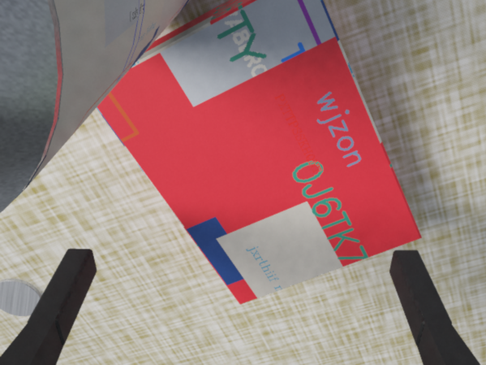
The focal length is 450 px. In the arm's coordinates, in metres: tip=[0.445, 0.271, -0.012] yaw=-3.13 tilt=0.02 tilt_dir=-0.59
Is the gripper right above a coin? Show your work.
Coin: pixel (18, 297)
Going straight down, the gripper lands at: (246, 210)
Gap right in the image ≈ -0.118 m
Gap up in the image ≈ -0.075 m
Image right, in the arm's axes = (cos(yaw), sin(yaw)) = (cos(-3.13), sin(-3.13)) = (-1.000, -0.012)
Image up, in the arm's axes = (-sin(yaw), cos(yaw)) = (0.012, -1.000)
Move = gap right * image right + gap up * image up = -0.118 * (-1.000, -0.012) + (-0.075) * (0.012, -1.000) = (0.117, 0.076) m
New position = tip + move = (0.445, 0.271) + (0.117, 0.076) = (0.562, 0.347) m
Length of the move = sqrt(0.117^2 + 0.076^2) = 0.140 m
Lined up (within 0.02 m)? 0.140 >= 0.02, so no
